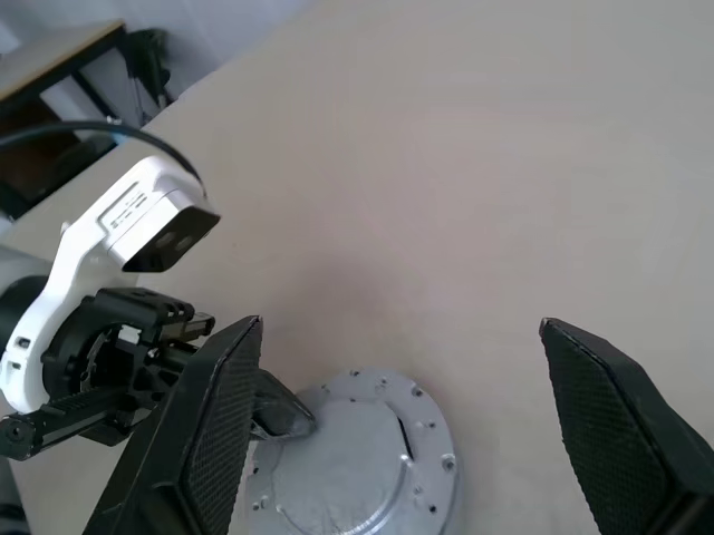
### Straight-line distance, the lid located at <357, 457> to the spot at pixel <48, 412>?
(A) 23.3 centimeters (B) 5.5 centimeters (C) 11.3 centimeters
(C)

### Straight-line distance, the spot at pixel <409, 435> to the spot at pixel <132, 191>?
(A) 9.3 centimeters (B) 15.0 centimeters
(B)

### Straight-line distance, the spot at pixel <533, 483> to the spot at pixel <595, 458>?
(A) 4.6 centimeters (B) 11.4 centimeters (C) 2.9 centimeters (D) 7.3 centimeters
(B)

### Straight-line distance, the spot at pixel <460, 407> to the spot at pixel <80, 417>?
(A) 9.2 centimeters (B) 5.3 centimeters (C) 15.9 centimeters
(C)

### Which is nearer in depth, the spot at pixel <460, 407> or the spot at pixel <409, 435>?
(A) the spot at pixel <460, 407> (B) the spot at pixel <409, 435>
(B)

